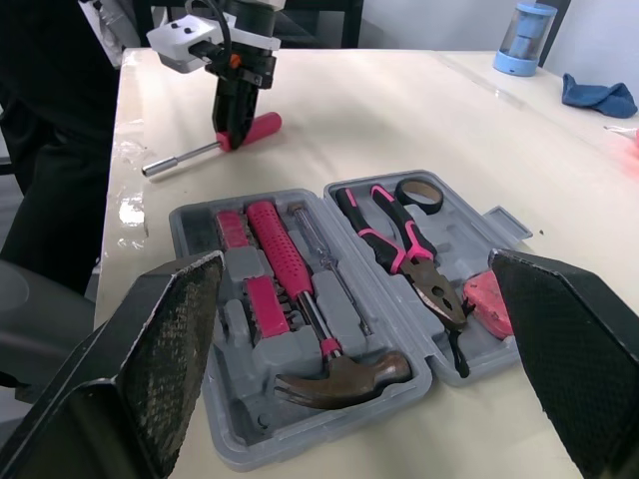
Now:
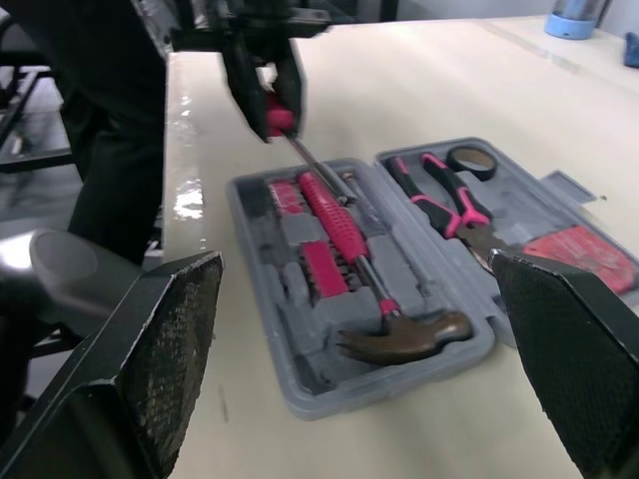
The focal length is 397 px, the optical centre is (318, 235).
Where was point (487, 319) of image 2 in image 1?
[426, 359]
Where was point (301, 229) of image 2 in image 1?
[245, 263]
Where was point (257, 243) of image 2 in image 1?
hidden
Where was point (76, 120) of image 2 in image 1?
[18, 131]
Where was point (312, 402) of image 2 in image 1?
[244, 454]
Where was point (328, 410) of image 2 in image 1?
[262, 461]
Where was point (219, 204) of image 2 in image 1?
[161, 233]
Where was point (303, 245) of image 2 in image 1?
[246, 281]
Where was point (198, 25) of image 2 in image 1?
moved
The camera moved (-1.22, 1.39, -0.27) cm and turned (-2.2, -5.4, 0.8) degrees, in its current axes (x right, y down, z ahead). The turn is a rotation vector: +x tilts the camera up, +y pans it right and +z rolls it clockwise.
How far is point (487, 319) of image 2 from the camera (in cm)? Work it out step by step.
In image 1: (426, 359)
Lens distortion: small
Corrected for the turn = (426, 359) rotated by (2.2, 5.4, -0.8) degrees = (468, 344)
Parallax in y = 344 - 319 = 25 px
Pixels from centre = 344 - 235 = 109 px
Depth = (focal length * move down - pixels from centre * move ahead) / parallax = (397 * 1.39 - 109 * (-0.27)) / 25 = (551.83 - (-29.43)) / 25 = 581.26 / 25 = 23.3 cm
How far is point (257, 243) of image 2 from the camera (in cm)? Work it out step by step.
In image 1: hidden, so can't triangulate
Depth ≈ 27.8 cm
